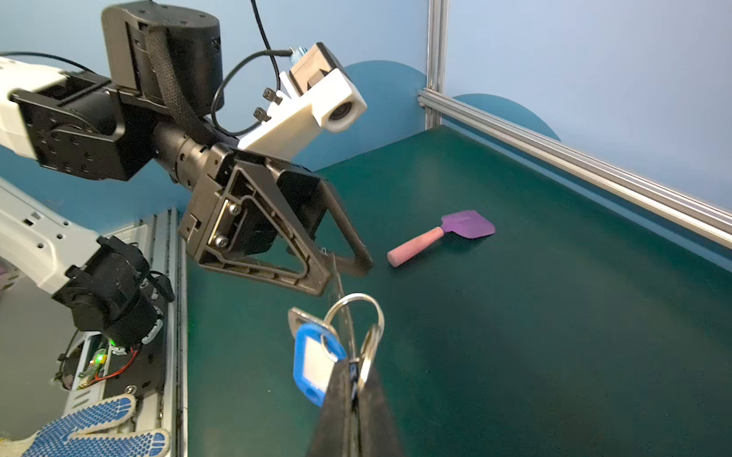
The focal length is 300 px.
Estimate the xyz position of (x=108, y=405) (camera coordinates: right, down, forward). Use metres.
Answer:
(-0.310, 0.197, 0.363)

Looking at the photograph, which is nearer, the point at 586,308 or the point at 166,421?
the point at 166,421

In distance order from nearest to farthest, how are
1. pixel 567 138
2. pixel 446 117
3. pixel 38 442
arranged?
pixel 38 442, pixel 567 138, pixel 446 117

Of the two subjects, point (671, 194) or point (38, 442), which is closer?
point (38, 442)

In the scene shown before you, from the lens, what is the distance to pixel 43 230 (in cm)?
30.2

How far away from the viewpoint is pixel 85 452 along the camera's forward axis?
0.333 metres

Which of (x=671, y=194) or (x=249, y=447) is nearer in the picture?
(x=249, y=447)

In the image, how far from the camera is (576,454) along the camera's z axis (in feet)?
1.050

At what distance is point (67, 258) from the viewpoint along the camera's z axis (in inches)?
12.53

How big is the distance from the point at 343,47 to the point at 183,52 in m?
0.564

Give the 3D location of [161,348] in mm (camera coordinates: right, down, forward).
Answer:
(-285, 154, 417)

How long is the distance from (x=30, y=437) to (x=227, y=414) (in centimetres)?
23.6

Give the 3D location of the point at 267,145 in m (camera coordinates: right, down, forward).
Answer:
(-0.070, -0.056, 0.205)

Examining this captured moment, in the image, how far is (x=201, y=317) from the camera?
461 mm

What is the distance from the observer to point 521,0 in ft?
1.832

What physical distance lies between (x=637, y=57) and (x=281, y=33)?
615mm

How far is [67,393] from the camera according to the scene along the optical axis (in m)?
0.390

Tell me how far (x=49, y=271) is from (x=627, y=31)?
2.655 ft

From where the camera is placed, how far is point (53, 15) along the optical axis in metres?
0.431

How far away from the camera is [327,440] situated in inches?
2.65

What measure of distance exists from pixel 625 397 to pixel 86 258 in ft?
2.027

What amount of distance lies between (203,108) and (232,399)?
0.326m

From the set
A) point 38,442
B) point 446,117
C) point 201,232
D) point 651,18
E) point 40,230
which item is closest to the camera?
point 201,232
